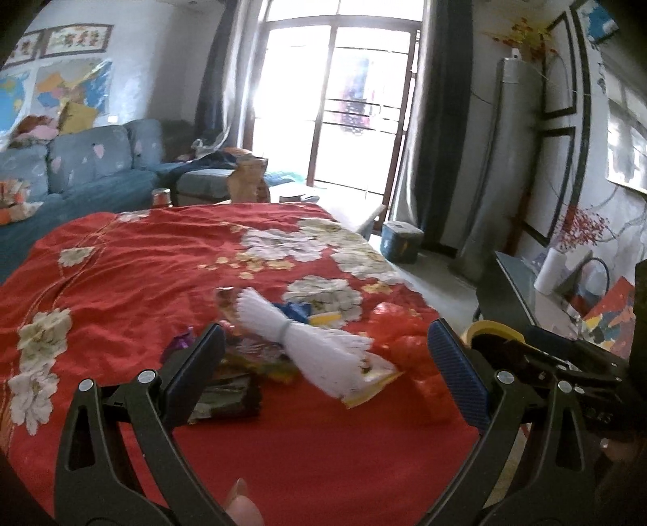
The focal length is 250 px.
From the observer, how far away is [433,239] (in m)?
1.988

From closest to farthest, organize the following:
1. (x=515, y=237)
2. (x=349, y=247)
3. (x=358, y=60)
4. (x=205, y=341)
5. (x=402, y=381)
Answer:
(x=205, y=341)
(x=402, y=381)
(x=349, y=247)
(x=515, y=237)
(x=358, y=60)

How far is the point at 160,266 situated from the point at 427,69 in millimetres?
2081

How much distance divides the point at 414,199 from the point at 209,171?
1.614 metres

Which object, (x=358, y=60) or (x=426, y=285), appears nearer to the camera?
(x=426, y=285)

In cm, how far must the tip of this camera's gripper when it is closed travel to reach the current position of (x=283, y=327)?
8.4

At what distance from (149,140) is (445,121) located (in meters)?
2.792

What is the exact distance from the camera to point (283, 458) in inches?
5.63

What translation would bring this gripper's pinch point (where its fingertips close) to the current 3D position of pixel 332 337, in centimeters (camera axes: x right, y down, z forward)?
(0.8, 3.2, 7.1)

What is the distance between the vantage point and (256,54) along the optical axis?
198.4cm

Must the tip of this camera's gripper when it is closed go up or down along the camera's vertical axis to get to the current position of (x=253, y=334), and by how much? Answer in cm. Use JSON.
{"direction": "down", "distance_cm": 3.8}

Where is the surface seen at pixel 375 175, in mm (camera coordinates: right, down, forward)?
(503, -783, 2265)

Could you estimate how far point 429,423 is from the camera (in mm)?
178

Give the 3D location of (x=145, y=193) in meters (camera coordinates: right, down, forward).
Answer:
(-1.348, -0.484, 1.491)

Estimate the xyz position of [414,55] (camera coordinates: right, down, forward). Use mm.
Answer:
(835, -1845, 1604)

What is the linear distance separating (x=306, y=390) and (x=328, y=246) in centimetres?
32.0

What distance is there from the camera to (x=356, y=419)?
184 millimetres

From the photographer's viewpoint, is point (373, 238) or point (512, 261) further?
point (373, 238)

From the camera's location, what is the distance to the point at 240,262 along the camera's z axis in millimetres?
385

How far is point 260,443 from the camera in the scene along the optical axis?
152mm

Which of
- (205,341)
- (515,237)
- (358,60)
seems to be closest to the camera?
(205,341)

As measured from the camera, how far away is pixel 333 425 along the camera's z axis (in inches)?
7.00

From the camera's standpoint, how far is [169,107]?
7.350 feet

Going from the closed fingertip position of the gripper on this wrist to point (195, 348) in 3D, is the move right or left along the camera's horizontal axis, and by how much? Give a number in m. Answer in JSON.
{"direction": "left", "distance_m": 0.049}

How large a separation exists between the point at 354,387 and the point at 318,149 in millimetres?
2395

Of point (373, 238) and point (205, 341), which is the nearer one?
point (205, 341)

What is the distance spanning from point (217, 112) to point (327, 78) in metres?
1.145
